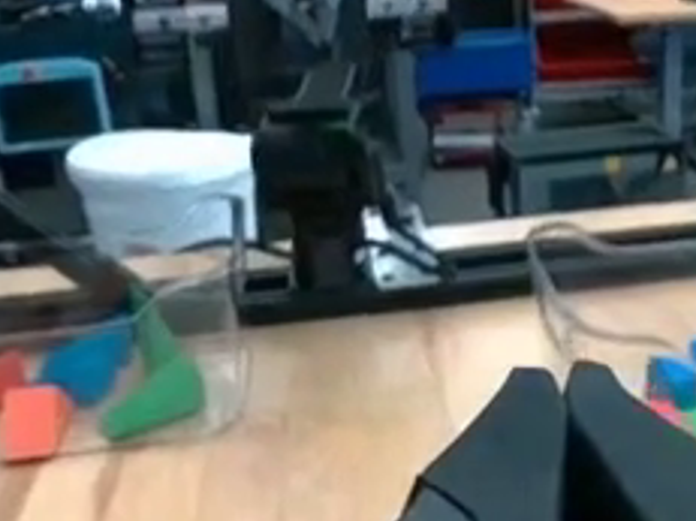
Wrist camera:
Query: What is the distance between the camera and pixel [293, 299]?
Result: 74.3 cm
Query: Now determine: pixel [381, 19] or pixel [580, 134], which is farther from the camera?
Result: pixel [580, 134]
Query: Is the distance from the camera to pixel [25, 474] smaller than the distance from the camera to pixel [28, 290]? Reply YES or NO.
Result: YES
